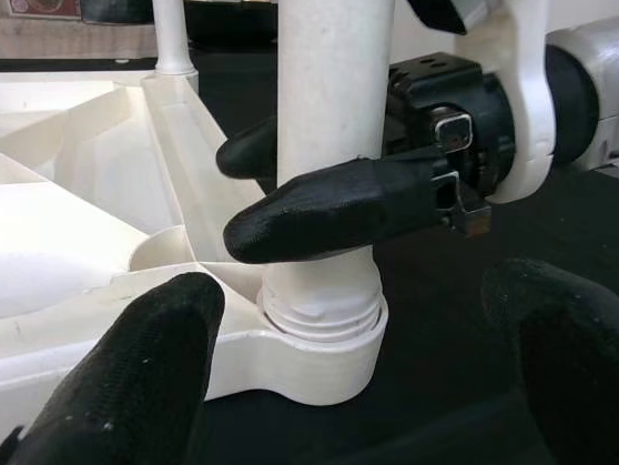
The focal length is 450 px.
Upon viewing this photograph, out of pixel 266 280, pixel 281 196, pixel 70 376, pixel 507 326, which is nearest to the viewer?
pixel 70 376

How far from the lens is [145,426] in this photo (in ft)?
0.207

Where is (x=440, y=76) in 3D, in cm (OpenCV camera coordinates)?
(4.3, -5.1, 14.8)

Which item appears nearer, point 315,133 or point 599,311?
point 599,311

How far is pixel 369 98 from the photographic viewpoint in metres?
0.142

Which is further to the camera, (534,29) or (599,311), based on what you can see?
(534,29)

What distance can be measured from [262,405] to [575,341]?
6.42 inches

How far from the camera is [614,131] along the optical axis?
0.535ft

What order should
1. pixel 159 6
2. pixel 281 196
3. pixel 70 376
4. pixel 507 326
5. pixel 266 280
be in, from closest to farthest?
pixel 70 376 < pixel 507 326 < pixel 281 196 < pixel 266 280 < pixel 159 6

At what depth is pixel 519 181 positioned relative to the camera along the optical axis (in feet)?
0.504

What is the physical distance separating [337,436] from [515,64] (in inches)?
6.30

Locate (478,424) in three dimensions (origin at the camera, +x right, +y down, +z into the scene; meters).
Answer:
(0.078, 0.088, 0.205)

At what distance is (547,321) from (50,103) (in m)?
0.551

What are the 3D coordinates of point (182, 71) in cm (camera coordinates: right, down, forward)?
(-16.1, -20.4, 58.4)

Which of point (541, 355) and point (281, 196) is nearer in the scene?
point (541, 355)

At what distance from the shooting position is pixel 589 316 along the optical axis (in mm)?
68

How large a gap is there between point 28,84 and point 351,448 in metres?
0.520

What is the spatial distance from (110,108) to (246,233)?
0.429 m

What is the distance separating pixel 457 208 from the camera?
5.12 inches

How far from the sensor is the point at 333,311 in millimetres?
184

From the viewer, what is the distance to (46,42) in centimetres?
125.1

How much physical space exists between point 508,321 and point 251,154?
14.5cm

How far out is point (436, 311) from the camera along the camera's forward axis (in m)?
0.267
